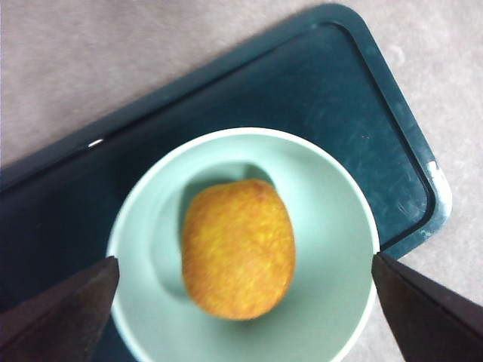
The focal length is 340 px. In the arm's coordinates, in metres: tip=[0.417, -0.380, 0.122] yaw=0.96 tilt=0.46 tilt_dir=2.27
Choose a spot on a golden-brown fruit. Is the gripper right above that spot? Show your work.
Golden-brown fruit: pixel (238, 249)
Spot straight below the gripper: (240, 252)
Error right in the picture ≈ -0.001 m
Error up in the picture ≈ 0.002 m
Picture right, in the arm's axes = (cos(yaw), sin(yaw)) = (cos(0.96), sin(0.96)) = (0.574, 0.819)
Picture up, in the arm's axes = (-sin(yaw), cos(yaw)) = (-0.819, 0.574)
Move = error right * picture right + error up * picture up = -0.001 * (0.574, 0.819) + 0.002 * (-0.819, 0.574) = (-0.002, 0.000) m
Goal = tip + move = (0.417, -0.380) + (-0.002, 0.000) = (0.415, -0.380) m
Length of the move = sqrt((-0.002)^2 + 0.000^2) = 0.002 m
Lined up (within 0.02 m)? 0.002 < 0.02, so yes
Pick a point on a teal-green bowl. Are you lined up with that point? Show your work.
Teal-green bowl: pixel (324, 218)
Spot straight below the gripper: (240, 252)
Error right in the picture ≈ 0.048 m
Error up in the picture ≈ 0.015 m
Picture right, in the arm's axes = (cos(yaw), sin(yaw)) = (cos(0.96), sin(0.96)) = (0.574, 0.819)
Picture up, in the arm's axes = (-sin(yaw), cos(yaw)) = (-0.819, 0.574)
Move = error right * picture right + error up * picture up = 0.048 * (0.574, 0.819) + 0.015 * (-0.819, 0.574) = (0.015, 0.048) m
Goal = tip + move = (0.417, -0.380) + (0.015, 0.048) = (0.432, -0.332) m
Length of the move = sqrt(0.015^2 + 0.048^2) = 0.050 m
Lined up (within 0.02 m)? 0.050 >= 0.02, so no
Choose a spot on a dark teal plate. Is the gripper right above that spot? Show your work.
Dark teal plate: pixel (303, 99)
Spot straight below the gripper: (240, 252)
Error right in the picture ≈ 0.045 m
Error up in the picture ≈ 0.090 m
Picture right, in the arm's axes = (cos(yaw), sin(yaw)) = (cos(0.96), sin(0.96)) = (0.574, 0.819)
Picture up, in the arm's axes = (-sin(yaw), cos(yaw)) = (-0.819, 0.574)
Move = error right * picture right + error up * picture up = 0.045 * (0.574, 0.819) + 0.090 * (-0.819, 0.574) = (-0.048, 0.089) m
Goal = tip + move = (0.417, -0.380) + (-0.048, 0.089) = (0.369, -0.291) m
Length of the move = sqrt((-0.048)^2 + 0.089^2) = 0.101 m
Lined up (within 0.02 m)? 0.101 >= 0.02, so no
